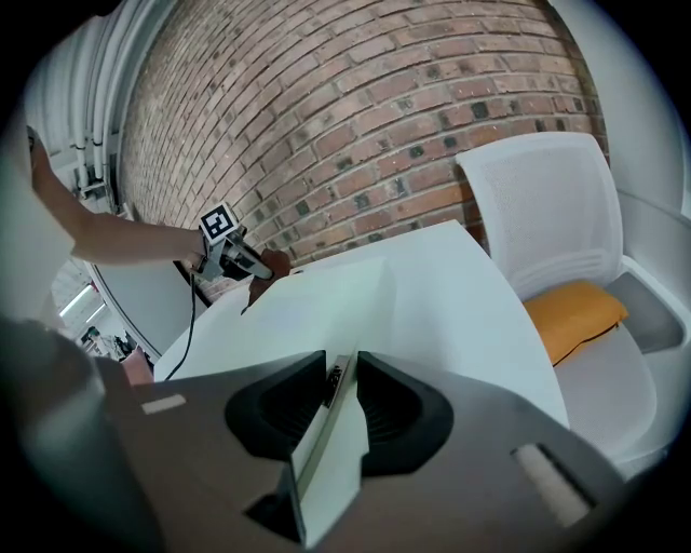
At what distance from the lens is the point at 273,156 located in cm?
40.2

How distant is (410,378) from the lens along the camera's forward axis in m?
0.066

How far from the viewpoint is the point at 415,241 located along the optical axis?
13.61 inches

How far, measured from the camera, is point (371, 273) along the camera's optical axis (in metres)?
0.183

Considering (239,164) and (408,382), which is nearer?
(408,382)

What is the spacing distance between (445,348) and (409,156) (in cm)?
40.3

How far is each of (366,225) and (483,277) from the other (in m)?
0.335

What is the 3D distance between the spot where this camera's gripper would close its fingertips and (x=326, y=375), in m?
0.022

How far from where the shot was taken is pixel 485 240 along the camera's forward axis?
14.57 inches

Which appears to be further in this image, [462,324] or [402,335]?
[402,335]

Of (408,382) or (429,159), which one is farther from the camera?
(429,159)

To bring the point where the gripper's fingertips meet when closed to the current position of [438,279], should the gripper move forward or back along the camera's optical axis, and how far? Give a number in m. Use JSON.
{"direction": "forward", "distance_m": 0.114}

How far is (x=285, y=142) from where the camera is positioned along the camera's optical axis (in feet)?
1.217

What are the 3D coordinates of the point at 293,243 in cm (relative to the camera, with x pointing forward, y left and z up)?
(56.3, 18.3, 10.9)

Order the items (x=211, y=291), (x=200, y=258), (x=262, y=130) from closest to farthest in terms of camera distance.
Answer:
(x=200, y=258) < (x=262, y=130) < (x=211, y=291)

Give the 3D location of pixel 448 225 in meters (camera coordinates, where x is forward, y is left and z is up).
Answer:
(0.334, -0.243, 0.114)

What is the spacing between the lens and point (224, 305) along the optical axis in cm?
68.3

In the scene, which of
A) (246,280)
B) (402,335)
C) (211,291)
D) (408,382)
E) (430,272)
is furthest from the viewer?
(211,291)

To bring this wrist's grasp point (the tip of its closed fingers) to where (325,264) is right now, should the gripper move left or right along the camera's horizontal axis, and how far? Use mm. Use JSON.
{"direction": "left", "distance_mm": 50}

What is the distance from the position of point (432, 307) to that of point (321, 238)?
1.350 ft

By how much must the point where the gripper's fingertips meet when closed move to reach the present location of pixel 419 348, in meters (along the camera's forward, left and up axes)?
(0.050, -0.087, -0.026)

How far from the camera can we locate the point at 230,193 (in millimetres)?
512

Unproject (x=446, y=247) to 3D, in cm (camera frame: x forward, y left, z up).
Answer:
(27.1, -18.9, 4.8)

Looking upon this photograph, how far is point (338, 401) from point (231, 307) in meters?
0.689

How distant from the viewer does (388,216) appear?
0.423 metres

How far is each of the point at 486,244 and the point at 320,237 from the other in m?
0.505

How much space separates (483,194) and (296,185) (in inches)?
18.76
